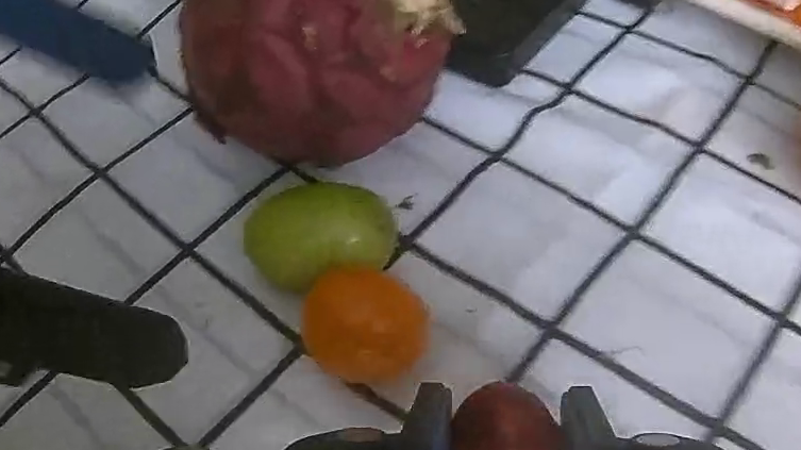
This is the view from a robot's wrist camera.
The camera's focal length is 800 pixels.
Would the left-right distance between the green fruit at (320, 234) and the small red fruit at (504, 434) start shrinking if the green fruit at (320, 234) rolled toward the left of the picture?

No.

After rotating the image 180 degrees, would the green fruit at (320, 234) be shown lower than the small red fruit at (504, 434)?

Yes.

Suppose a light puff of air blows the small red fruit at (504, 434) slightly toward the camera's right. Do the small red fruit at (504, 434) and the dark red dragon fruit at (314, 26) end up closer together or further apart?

Further apart.

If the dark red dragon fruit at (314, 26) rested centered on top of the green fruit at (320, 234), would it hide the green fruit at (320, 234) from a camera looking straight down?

Yes.

